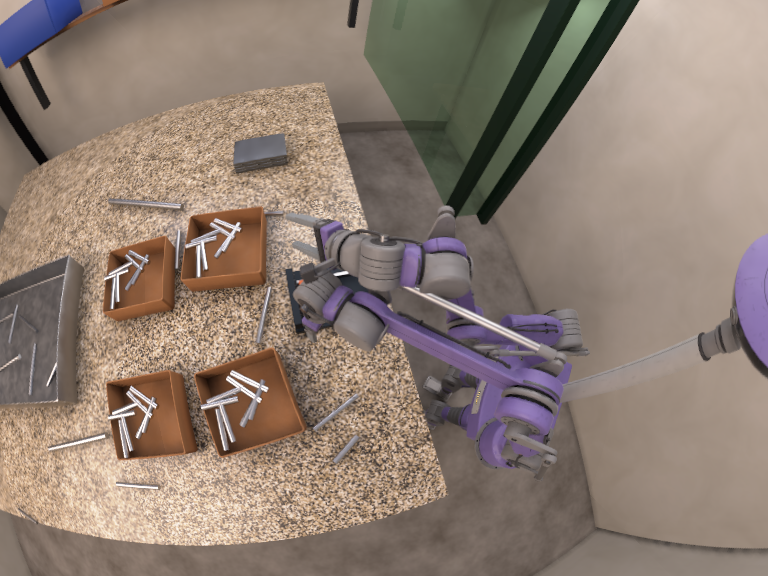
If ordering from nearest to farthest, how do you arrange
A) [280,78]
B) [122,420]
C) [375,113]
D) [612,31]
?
[612,31]
[122,420]
[280,78]
[375,113]

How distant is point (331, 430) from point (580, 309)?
5.388ft

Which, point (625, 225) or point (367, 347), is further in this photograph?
point (625, 225)

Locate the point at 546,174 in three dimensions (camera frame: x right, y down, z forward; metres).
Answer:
(1.049, -0.733, 1.682)

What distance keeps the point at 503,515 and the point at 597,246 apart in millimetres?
1731

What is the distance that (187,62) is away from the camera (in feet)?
4.44

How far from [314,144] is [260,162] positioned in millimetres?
265

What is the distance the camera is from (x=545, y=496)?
151.3 centimetres

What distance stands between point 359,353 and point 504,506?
5.090 feet

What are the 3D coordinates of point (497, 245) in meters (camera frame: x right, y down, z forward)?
(0.879, -0.329, 2.235)

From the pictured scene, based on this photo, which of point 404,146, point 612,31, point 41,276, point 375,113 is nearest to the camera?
point 612,31

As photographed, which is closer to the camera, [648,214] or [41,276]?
[41,276]

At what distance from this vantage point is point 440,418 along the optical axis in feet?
4.04

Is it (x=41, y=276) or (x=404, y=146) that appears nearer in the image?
(x=41, y=276)

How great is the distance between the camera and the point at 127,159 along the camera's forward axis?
1040mm

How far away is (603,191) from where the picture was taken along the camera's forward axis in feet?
4.26

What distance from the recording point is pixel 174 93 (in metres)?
1.52

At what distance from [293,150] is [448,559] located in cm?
235.5

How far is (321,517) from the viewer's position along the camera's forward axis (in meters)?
0.68

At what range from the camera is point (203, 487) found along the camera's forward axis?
64.2 centimetres

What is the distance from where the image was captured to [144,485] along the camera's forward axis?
580 mm

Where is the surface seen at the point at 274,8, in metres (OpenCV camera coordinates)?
(-0.689, -1.758, 1.253)

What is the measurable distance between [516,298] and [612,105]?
57.22 inches
